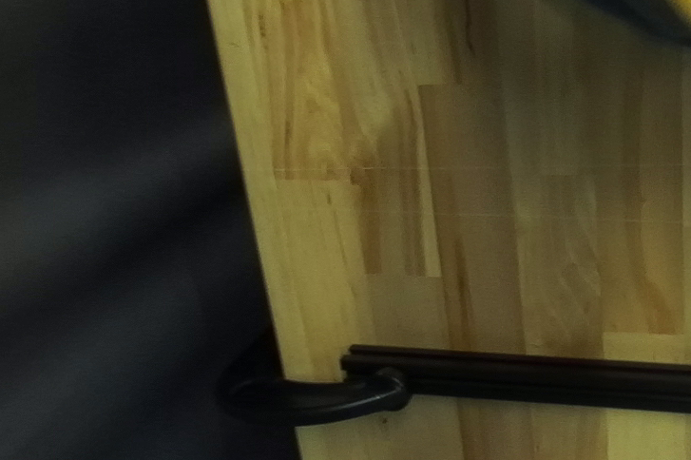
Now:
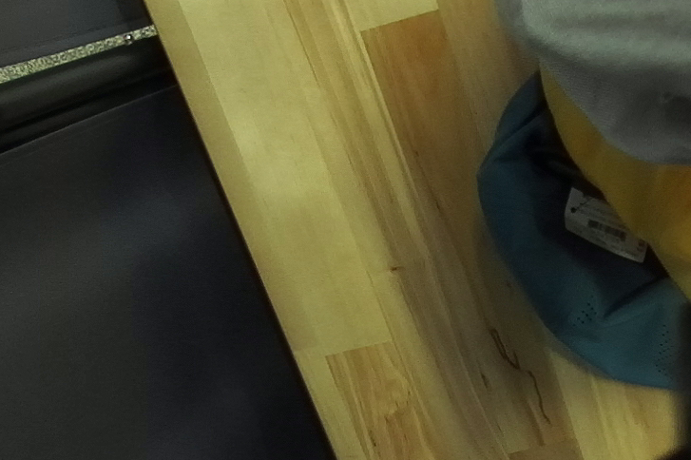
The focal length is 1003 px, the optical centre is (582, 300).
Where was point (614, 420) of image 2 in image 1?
[551, 69]
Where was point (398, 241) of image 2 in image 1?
out of view
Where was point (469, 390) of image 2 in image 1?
out of view
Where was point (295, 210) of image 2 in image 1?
out of view
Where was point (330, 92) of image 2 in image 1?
out of view
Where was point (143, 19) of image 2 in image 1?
out of view
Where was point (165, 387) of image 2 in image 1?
out of view
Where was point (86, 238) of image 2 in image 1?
out of view
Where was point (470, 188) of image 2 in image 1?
out of view
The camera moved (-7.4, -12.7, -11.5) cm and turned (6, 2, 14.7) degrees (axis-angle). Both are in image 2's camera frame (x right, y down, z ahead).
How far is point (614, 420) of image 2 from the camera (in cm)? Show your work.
Match in image 1: (551, 69)
Lens distortion: small
Without the rotation = (551, 69) rotated by (-6, -2, -14.7) degrees = (474, 195)
Parallax in y = 195 − 420 = -225 px
Pixels from centre = 195 − 300 = -105 px
Depth = (focal length × move down − pixels from centre × move ahead) / parallax = (1003 × (-12.7) − (-105) × (-11.5)) / (-225) = (-12738.1 − 1207.5) / (-225) = -13945.6 / (-225) = 62.0 cm
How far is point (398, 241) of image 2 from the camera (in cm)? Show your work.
Match in image 1: out of view, so can't triangulate
Estimated depth ≈ 58.8 cm
